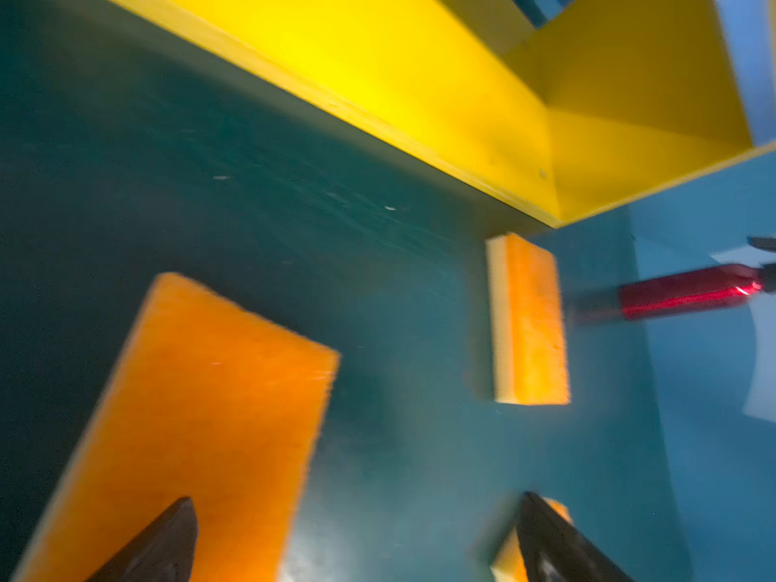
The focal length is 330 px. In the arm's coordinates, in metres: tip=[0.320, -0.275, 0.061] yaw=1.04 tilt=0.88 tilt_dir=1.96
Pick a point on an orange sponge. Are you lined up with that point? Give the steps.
Orange sponge: at (206, 421)
Going straight down, the gripper lands at: (299, 481)
Gap right in the image: about -0.034 m
Gap up in the image: about 0.022 m
Image right, in the arm's axes = (cos(yaw), sin(yaw)) = (cos(1.04), sin(1.04)) = (0.506, 0.862)
Image up, in the arm's axes = (-sin(yaw), cos(yaw)) = (-0.862, 0.506)
Move = gap right * image right + gap up * image up = -0.034 * (0.506, 0.862) + 0.022 * (-0.862, 0.506) = (-0.036, -0.018) m
Goal = tip + move = (0.320, -0.275) + (-0.036, -0.018) = (0.284, -0.293) m
Length of the move = sqrt((-0.036)^2 + (-0.018)^2) = 0.040 m
Lined up (within 0.02 m)? 0.040 >= 0.02, so no
